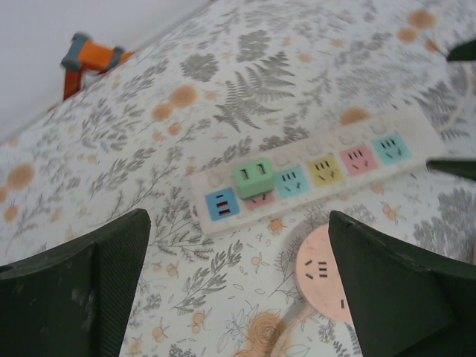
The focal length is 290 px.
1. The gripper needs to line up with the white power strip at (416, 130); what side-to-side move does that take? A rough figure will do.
It's 8in to the right.
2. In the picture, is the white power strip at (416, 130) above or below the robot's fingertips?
The white power strip at (416, 130) appears above the robot's fingertips in the picture.
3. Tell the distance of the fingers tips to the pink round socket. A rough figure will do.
Looks like 8in.
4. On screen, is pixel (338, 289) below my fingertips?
Yes.
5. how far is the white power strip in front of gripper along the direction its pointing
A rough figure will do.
Close to 7in.
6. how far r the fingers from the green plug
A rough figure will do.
Approximately 6in.
